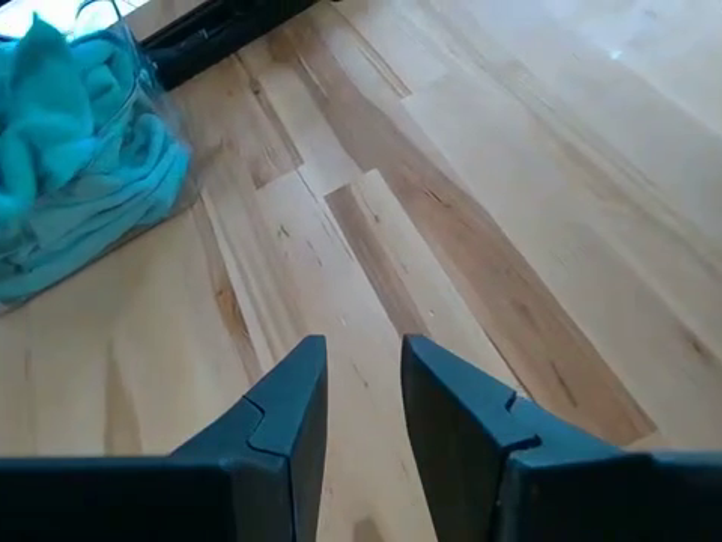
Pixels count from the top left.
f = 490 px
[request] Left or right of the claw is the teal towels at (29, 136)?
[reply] left
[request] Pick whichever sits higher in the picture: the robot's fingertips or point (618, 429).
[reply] the robot's fingertips
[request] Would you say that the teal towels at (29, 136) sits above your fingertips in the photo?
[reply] yes
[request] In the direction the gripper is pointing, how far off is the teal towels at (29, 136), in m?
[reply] 0.233
